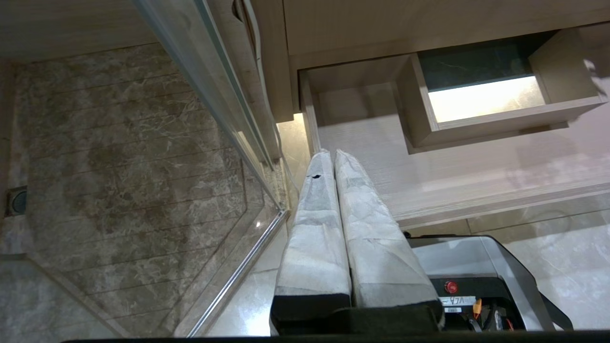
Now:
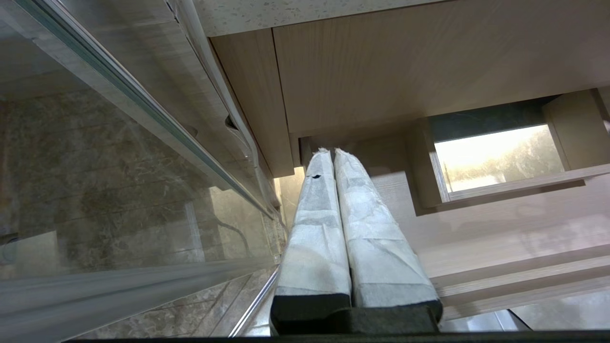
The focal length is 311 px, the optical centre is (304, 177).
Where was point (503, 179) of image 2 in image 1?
hidden
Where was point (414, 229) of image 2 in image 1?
[406, 167]
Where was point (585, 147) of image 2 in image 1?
[567, 88]
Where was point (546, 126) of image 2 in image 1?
[532, 76]
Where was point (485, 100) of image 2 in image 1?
[471, 28]
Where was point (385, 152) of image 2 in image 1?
[380, 97]
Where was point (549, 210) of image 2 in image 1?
[534, 150]
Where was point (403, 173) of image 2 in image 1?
[396, 116]
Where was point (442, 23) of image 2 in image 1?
out of view
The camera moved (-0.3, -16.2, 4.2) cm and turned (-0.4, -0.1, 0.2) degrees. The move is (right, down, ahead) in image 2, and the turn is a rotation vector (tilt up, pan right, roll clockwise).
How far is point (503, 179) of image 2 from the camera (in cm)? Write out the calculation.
Same point in image 1: hidden, so can't triangulate
Depth by eye ≈ 79.8 cm
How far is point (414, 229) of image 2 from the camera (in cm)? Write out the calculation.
Same point in image 1: (406, 167)
Lens distortion: small
Corrected for the turn = (406, 167) rotated by (0.4, 0.1, -0.2) degrees = (407, 164)
Parallax in y = 164 − 229 = -65 px
Pixels from centre = 164 − 177 = -13 px
Depth = (focal length × move down − pixels from centre × move ahead) / parallax = (311 × (-16.2) − (-13) × 4.2) / (-65) = (-5038.2 − (-54.6)) / (-65) = -4983.6 / (-65) = 76.7 cm
